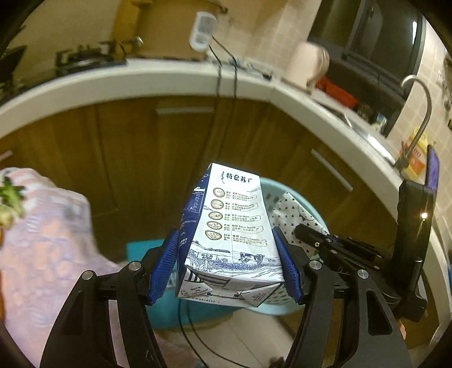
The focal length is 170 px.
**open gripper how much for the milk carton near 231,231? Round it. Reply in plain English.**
The span of the milk carton near 231,231 from edge to edge is 0.06 m.

